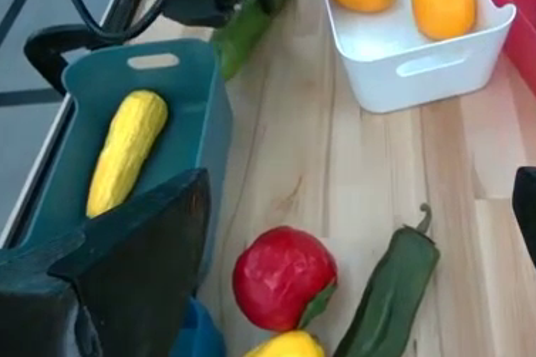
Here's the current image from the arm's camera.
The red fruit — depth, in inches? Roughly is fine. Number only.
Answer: 11
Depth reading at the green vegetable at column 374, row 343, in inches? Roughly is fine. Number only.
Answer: 11
